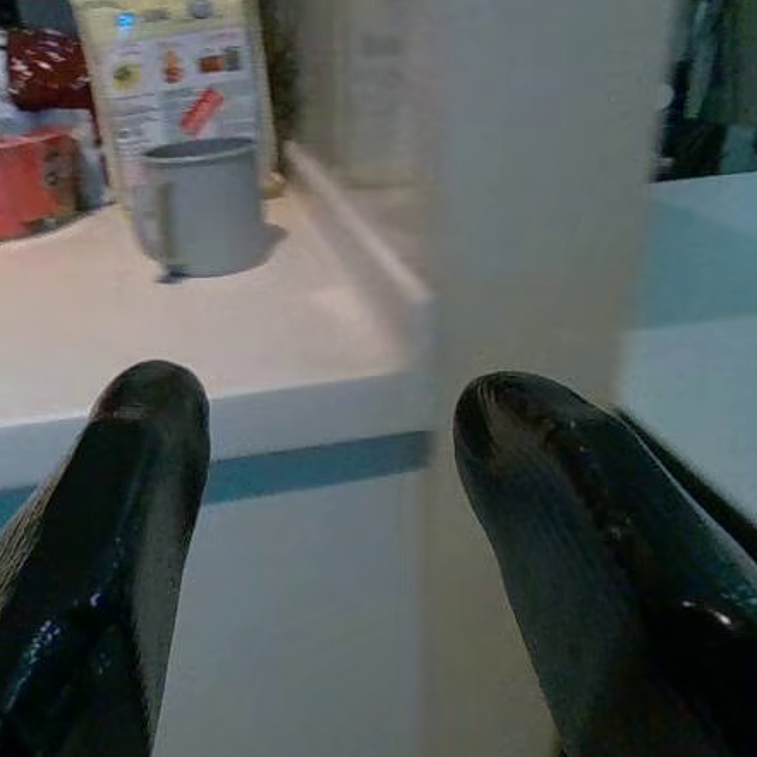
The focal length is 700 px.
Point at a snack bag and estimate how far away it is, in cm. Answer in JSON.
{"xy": [172, 43], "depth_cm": 55.8}
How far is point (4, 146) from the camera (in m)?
0.55
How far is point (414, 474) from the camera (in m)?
0.36
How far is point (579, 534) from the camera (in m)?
0.07
